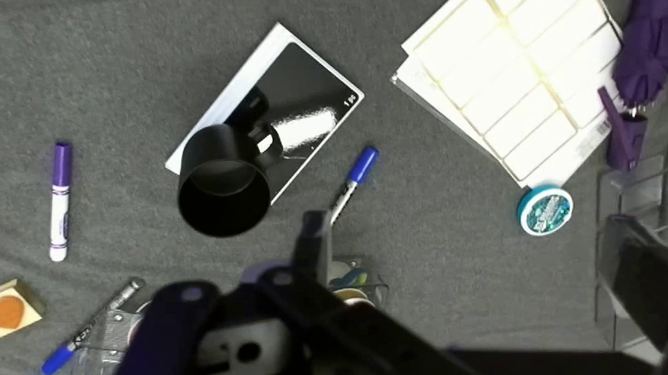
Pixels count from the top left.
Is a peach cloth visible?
no
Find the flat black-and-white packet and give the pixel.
(300, 82)
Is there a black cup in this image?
yes
